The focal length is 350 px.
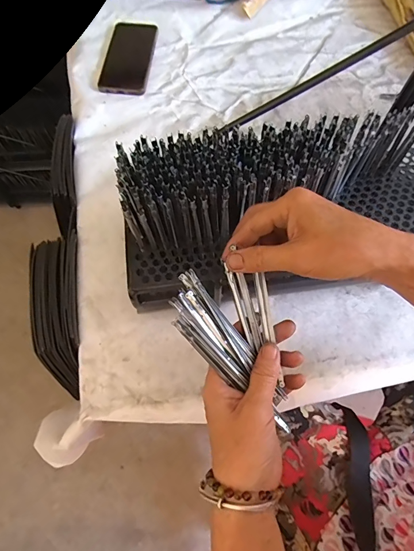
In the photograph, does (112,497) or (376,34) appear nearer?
(376,34)

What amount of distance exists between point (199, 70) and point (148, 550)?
3.362ft

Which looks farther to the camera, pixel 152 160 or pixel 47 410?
pixel 47 410

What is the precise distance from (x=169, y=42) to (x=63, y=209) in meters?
0.37

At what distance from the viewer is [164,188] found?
0.31 metres

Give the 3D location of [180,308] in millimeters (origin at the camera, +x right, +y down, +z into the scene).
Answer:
(-22, 28, 292)

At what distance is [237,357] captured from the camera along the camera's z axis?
294 millimetres

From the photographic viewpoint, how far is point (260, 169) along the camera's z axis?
0.31m

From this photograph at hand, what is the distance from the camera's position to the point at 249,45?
1.972ft

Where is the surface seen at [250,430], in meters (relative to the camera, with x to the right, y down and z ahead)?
(0.032, 0.115, 0.257)

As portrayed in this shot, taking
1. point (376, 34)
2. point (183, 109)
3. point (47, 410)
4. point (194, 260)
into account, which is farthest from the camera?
point (47, 410)

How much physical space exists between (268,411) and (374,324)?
21.0cm

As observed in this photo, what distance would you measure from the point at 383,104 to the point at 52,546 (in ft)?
3.80

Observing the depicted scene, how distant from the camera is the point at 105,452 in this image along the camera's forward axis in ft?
2.91

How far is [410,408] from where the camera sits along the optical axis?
435mm

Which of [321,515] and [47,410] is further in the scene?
[47,410]

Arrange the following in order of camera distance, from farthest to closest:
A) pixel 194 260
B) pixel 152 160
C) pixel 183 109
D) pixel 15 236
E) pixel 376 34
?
pixel 15 236, pixel 376 34, pixel 183 109, pixel 194 260, pixel 152 160

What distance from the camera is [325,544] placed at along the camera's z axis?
34.1 centimetres

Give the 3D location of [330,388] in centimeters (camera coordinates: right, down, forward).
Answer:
(13.5, 12.3, 37.8)

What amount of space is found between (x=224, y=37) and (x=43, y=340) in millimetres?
586

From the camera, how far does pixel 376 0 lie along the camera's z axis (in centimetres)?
64.0

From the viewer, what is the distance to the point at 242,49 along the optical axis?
593mm

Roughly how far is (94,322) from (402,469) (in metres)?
0.41
